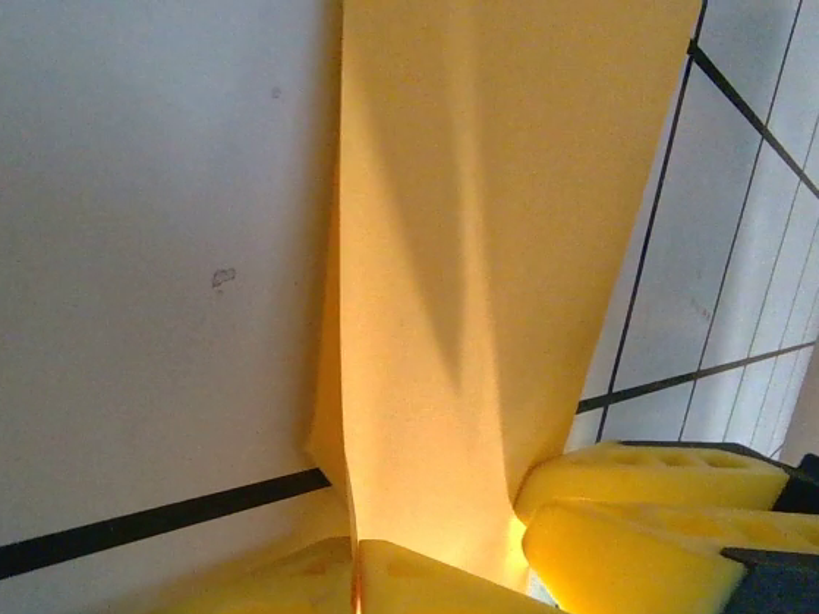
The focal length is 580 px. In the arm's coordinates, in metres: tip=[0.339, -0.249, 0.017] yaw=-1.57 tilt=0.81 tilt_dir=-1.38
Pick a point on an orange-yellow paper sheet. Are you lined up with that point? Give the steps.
Orange-yellow paper sheet: pixel (501, 123)
Going straight down, the gripper lands at: (326, 547)
Gap right in the image ~ 0.040 m
Gap up in the image ~ 0.068 m
Image right, in the arm's axes = (cos(yaw), sin(yaw)) = (cos(-1.57), sin(-1.57)) = (0.001, -1.000)
Image up, in the arm's axes = (-sin(yaw), cos(yaw)) = (1.000, 0.001)
Move = gap right * image right + gap up * image up = 0.040 * (0.001, -1.000) + 0.068 * (1.000, 0.001) = (0.068, -0.040) m
New position = tip + move = (0.339, -0.249) + (0.068, -0.040) = (0.407, -0.289) m
Distance to move = sqrt(0.068**2 + (-0.040)**2) = 0.079 m
Lined up (within 0.02 m)? 0.079 >= 0.02, so no
